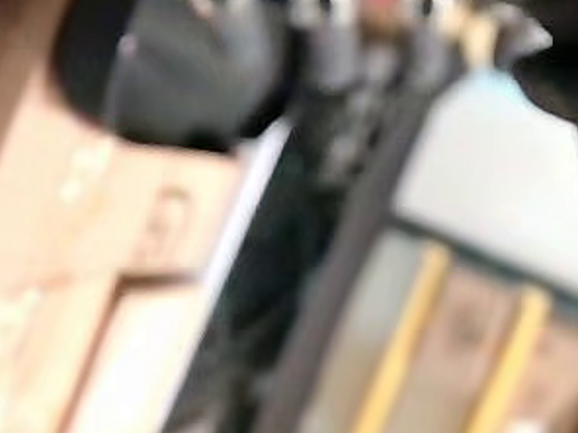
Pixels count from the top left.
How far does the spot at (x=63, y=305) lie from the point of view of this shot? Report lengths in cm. Its depth is about 43.3 centimetres.
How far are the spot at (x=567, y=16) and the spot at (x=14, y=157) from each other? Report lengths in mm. Looks like 321 millimetres.
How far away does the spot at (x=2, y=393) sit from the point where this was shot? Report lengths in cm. 42.1 centimetres, roughly.
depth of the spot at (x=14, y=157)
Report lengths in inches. 13.1 inches from the camera.
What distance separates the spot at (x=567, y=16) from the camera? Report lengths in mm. I'd say 64 millimetres.
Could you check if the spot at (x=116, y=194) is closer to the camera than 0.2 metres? No.
